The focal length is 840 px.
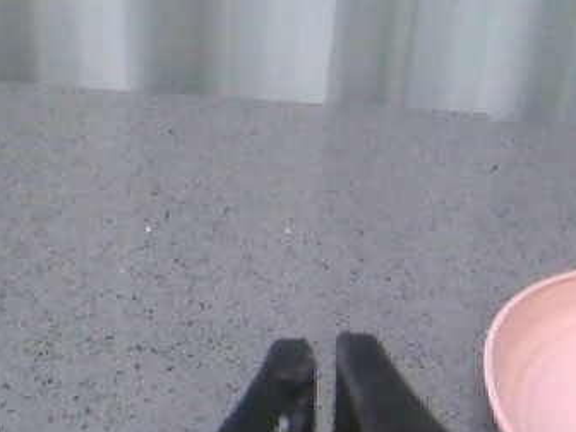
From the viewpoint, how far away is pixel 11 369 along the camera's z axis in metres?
0.338

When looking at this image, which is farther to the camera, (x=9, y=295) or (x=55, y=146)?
(x=55, y=146)

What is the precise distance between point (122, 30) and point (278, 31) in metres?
0.115

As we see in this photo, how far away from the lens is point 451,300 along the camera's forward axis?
1.323 ft

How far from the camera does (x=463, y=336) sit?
0.376m

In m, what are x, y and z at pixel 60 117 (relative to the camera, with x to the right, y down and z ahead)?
(-0.153, -0.067, 0.576)

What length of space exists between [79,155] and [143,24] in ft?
0.484

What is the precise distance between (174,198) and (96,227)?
5.3cm

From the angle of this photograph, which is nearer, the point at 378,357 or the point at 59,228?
the point at 378,357

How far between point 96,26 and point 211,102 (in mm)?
101

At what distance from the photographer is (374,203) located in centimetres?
49.2

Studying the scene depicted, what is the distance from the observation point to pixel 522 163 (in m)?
0.562

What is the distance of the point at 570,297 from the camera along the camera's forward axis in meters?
0.373

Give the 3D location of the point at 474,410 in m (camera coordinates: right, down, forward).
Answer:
(0.073, 0.077, 0.333)

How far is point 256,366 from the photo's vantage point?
1.146 feet

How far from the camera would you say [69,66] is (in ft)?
2.114

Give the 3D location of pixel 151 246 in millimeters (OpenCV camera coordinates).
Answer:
(-69, 15, 431)

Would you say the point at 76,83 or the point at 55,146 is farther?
the point at 76,83

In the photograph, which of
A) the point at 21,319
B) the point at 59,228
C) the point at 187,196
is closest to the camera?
the point at 21,319

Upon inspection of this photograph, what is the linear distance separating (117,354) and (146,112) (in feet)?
0.915

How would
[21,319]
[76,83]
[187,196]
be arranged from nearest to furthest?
[21,319], [187,196], [76,83]

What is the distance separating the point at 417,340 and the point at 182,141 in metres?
0.244

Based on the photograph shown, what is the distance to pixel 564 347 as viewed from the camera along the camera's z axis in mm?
362
